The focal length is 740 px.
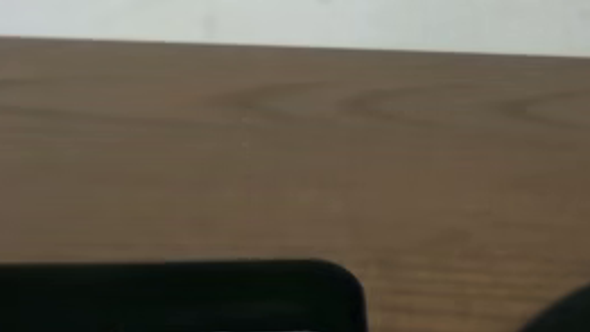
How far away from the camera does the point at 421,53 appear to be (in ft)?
2.009

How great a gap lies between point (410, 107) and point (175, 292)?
0.850 ft

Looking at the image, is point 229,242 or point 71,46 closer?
point 229,242

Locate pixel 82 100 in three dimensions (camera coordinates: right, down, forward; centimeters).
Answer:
(-13.8, -4.4, 53.5)

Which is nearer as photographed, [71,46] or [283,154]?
[283,154]

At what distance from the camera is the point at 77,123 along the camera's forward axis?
1.676 feet

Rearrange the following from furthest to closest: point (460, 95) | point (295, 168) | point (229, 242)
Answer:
point (460, 95) → point (295, 168) → point (229, 242)

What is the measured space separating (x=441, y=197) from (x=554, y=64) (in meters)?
0.238

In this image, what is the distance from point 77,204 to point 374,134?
18.4 cm

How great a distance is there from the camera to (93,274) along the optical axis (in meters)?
0.328

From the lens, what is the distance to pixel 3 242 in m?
0.406

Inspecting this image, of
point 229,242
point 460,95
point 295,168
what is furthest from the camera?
point 460,95

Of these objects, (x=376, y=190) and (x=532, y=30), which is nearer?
(x=376, y=190)

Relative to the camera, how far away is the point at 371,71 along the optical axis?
0.584m

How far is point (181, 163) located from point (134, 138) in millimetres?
45

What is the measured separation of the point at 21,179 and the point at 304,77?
0.686ft

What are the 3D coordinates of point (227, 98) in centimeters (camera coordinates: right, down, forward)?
(-4.4, -4.8, 53.9)

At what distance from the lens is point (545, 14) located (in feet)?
1.941

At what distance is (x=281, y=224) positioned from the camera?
413 millimetres

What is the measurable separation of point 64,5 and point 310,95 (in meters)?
0.208

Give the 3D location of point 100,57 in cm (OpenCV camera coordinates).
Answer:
(-14.1, -8.2, 59.7)

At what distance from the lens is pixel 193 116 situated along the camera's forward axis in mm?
517

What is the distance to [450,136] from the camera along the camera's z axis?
0.495m
